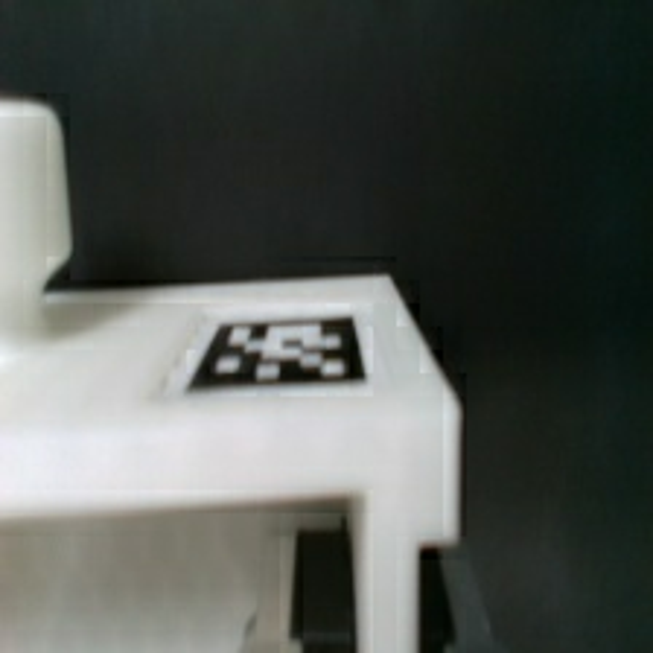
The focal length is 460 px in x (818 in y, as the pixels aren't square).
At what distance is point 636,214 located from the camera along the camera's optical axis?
3.40 inches

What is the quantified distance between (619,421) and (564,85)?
1.56 inches

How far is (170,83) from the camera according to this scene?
3.18 inches

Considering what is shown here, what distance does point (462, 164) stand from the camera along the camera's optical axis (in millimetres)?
84

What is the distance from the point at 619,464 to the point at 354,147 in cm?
6.5

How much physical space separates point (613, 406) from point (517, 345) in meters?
0.021

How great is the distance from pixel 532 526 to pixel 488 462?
0.042ft

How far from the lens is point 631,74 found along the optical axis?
3.25 inches

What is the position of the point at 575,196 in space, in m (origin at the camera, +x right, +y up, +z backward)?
(0.045, 0.013, -0.086)

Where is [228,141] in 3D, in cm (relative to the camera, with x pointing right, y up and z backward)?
(-1.8, 1.8, -8.3)

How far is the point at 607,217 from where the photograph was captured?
0.283 feet

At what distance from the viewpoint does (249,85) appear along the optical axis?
81mm

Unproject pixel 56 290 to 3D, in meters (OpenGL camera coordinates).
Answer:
(-0.051, 0.003, -0.086)

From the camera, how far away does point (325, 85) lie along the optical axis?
0.267 feet

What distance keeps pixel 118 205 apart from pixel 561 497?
0.302 ft

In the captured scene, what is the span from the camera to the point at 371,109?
0.270 ft

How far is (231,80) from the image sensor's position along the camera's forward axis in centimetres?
8.1
